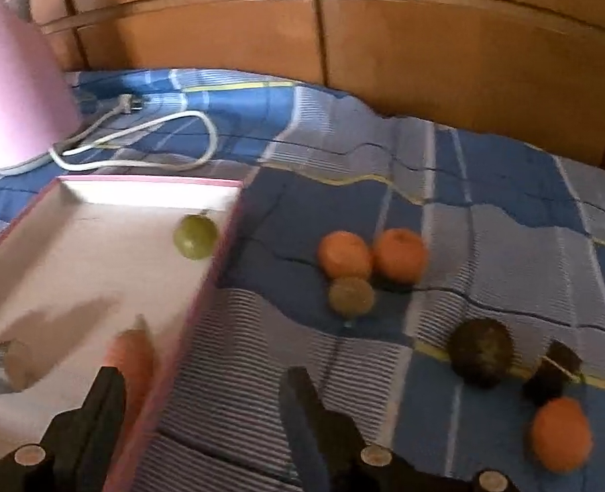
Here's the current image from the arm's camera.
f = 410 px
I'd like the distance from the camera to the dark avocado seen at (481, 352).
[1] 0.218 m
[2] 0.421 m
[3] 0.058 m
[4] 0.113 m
[1]
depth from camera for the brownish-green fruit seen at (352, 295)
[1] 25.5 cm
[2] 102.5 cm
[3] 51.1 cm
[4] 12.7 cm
[1]
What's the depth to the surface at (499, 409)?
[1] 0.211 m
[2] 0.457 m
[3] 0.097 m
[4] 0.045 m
[1]
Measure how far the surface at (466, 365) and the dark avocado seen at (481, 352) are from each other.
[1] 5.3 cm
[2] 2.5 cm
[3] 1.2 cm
[3]
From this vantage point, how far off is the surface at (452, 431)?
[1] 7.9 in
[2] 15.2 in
[1]
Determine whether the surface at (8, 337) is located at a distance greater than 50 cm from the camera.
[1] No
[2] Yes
[1]
